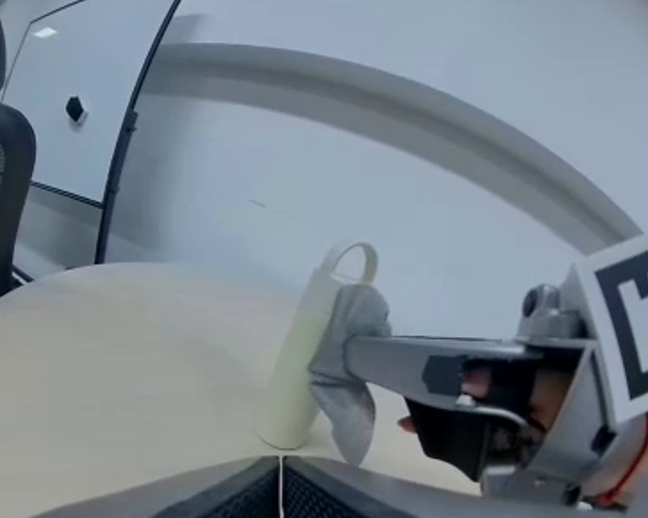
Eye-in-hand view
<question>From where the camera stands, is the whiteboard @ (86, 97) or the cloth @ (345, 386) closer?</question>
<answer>The cloth.</answer>
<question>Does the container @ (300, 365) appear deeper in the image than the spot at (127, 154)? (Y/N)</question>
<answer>N.</answer>
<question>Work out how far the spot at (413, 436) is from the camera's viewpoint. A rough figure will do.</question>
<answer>~33 cm.</answer>
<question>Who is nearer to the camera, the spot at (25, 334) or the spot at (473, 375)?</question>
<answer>The spot at (473, 375).</answer>
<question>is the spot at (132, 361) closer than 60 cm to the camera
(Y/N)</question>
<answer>Y.</answer>
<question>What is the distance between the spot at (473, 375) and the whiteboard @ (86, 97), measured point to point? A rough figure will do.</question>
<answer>~127 cm.</answer>
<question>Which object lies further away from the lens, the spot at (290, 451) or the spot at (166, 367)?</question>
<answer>The spot at (166, 367).</answer>
